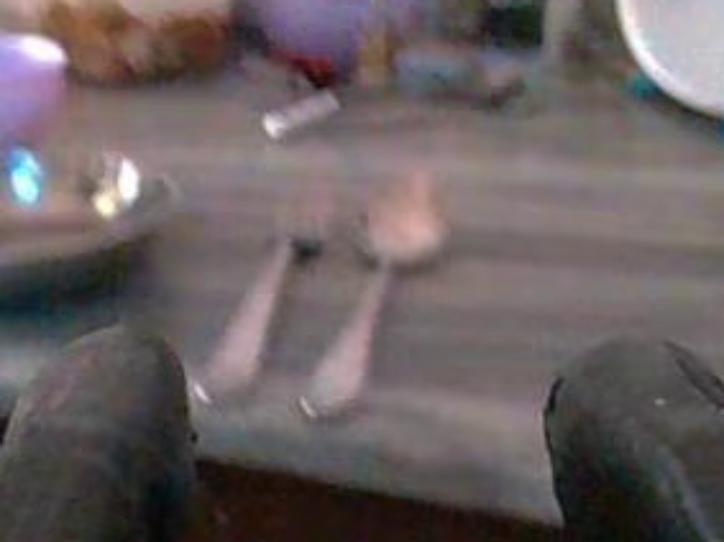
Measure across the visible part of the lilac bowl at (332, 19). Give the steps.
Real span ≈ 13.2 cm
Edge pixels: (254, 19), (420, 19)
Apparent span = 420 − 254 = 166 px
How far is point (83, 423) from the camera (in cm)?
7.8
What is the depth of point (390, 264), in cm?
41.9
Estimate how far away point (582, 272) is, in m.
0.418
